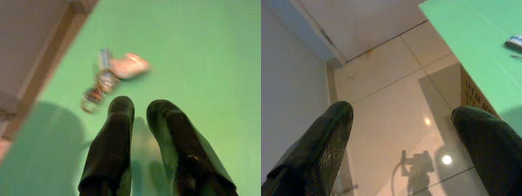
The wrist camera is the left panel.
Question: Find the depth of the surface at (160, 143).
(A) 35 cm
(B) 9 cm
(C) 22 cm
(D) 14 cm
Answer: (B) 9 cm

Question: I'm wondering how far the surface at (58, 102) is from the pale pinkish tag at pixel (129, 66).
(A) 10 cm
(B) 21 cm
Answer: (A) 10 cm

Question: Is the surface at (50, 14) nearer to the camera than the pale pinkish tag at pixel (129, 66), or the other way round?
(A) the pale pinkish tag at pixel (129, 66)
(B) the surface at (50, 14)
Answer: (A) the pale pinkish tag at pixel (129, 66)

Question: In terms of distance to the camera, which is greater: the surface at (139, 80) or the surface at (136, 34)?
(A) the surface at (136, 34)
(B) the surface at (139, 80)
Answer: (A) the surface at (136, 34)

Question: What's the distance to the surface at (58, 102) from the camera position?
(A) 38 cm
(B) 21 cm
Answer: (B) 21 cm

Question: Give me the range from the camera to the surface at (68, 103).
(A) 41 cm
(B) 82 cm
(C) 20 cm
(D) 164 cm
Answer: (C) 20 cm

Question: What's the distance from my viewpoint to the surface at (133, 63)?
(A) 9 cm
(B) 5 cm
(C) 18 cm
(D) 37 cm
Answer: (C) 18 cm

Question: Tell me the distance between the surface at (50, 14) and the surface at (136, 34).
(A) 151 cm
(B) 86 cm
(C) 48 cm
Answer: (B) 86 cm

